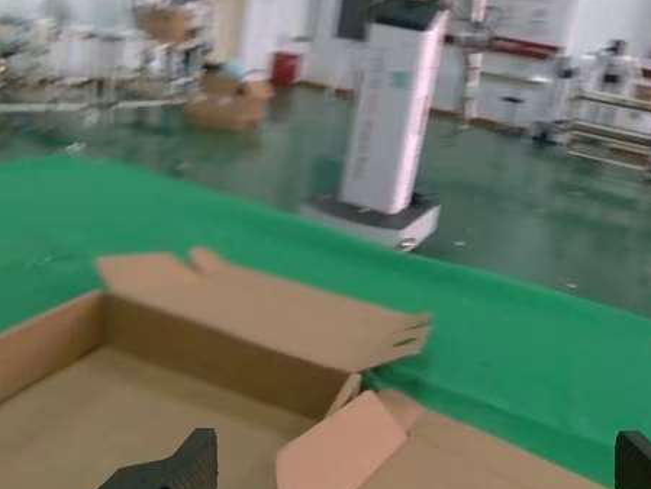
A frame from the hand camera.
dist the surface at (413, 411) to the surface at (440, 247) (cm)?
269.7 cm
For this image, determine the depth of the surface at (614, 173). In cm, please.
530.7 cm
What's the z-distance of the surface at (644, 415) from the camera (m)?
0.525 m
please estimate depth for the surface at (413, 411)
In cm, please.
48.8 cm
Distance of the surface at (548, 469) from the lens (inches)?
17.3 in
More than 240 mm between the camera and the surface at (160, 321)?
yes
